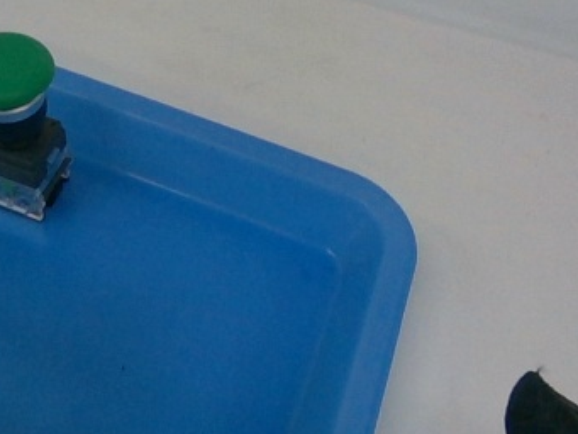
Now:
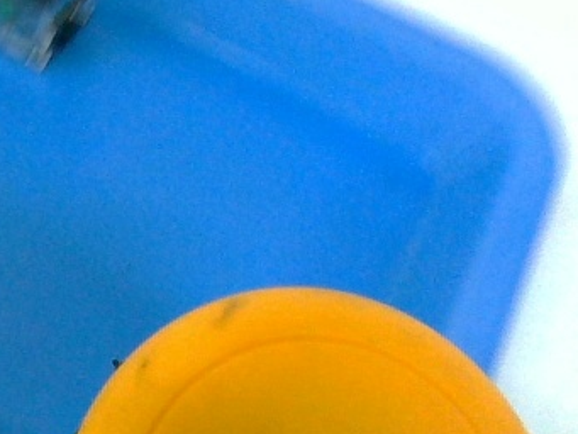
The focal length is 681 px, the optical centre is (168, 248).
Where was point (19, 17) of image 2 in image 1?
[18, 194]
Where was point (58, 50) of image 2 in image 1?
[49, 206]
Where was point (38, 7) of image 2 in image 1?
[31, 188]
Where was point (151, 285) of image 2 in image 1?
[143, 375]
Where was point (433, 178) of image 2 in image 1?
[336, 265]
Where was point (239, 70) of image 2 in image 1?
[186, 200]
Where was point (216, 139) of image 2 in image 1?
[175, 257]
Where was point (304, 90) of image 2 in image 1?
[235, 210]
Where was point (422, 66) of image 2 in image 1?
[315, 188]
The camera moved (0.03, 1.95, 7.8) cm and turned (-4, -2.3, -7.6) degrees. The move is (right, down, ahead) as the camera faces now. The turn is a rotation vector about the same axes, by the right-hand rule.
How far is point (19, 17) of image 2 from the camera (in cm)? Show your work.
Match in image 1: (18, 194)
Lens distortion: small
With the camera's turn undone = (18, 194) rotated by (4, 2.3, 7.6) degrees = (57, 129)
Parallax in y = 129 − 17 = 112 px
Pixels from centre = 129 − 248 = -119 px
Depth = (focal length × move down − pixels from centre × move ahead) / parallax = (681 × 1.95 − (-119) × 7.8) / 112 = (1327.95 − (-928.2)) / 112 = 2256.15 / 112 = 20.1 cm
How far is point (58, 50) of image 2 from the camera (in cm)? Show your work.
Match in image 1: (49, 206)
Lens distortion: small
With the camera's turn undone = (49, 206) rotated by (4, 2.3, 7.6) degrees = (86, 145)
Parallax in y = 145 − 50 = 95 px
Pixels from centre = 145 − 248 = -103 px
Depth = (focal length × move down − pixels from centre × move ahead) / parallax = (681 × 1.95 − (-103) × 7.8) / 95 = (1327.95 − (-803.4)) / 95 = 2131.35 / 95 = 22.4 cm
